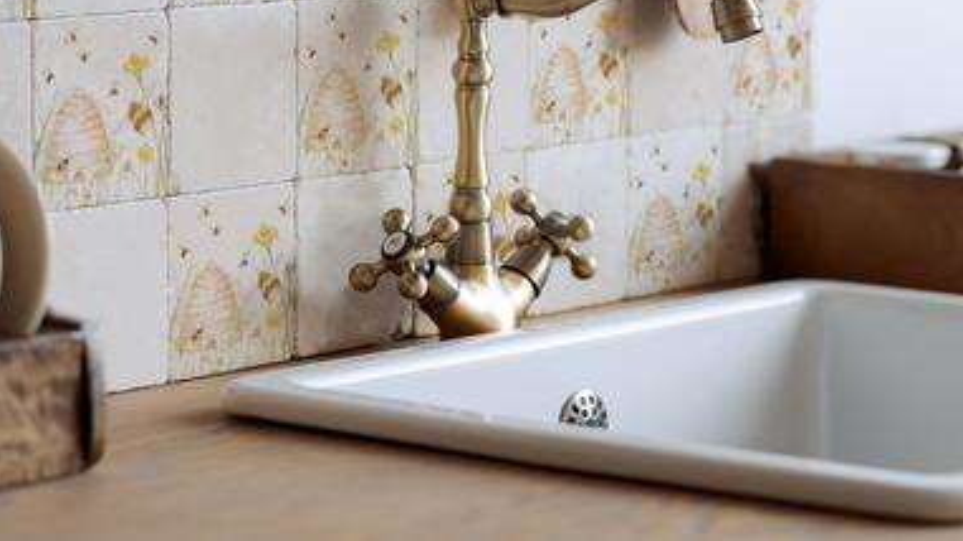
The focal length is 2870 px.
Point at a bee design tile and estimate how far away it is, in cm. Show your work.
Location: (102, 109)
Opposite edges: (94, 206), (107, 18)
Size in pixels = sqrt((107 - 94)^2 + (206 - 18)^2) = 188 px
True size: about 10.6 cm
Depth = focal length * true size / size in pixels = 2870 * 10.6 / 188 = 161.8 cm
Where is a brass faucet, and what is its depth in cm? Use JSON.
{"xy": [466, 223], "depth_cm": 176.0}
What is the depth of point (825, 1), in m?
2.13
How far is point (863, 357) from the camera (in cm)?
183.8
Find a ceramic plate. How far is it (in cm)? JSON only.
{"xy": [13, 231], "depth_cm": 145.8}
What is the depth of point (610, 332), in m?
1.75
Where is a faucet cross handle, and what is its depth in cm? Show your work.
Location: (405, 254)
Opposite edges: (357, 289), (456, 221)
Size in pixels = sqrt((456 - 357)^2 + (289 - 221)^2) = 120 px
True size: about 7.2 cm
Depth = focal length * true size / size in pixels = 2870 * 7.2 / 120 = 172.2 cm
